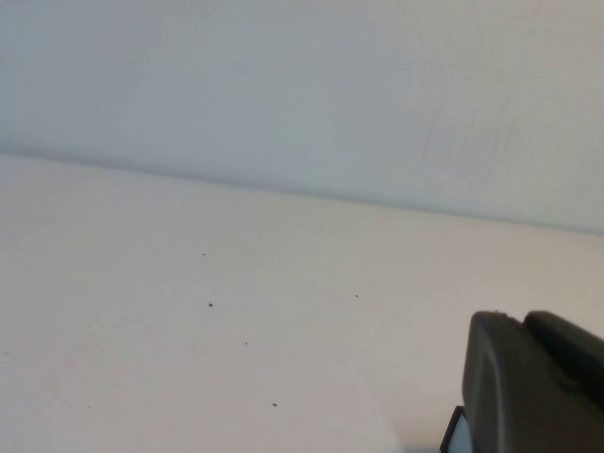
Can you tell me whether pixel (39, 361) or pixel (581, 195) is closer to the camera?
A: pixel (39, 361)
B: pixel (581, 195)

A

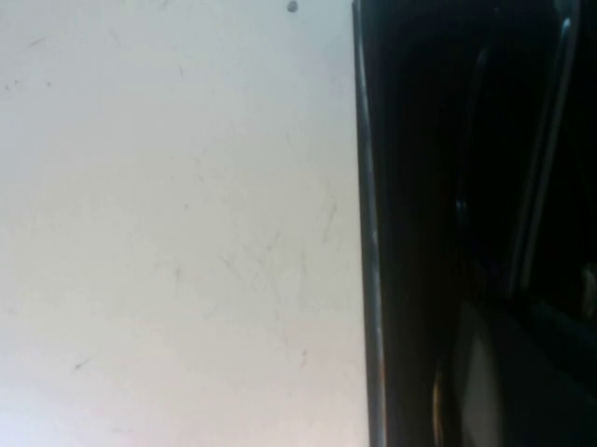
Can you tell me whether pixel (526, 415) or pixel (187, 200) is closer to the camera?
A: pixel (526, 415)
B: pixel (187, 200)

A

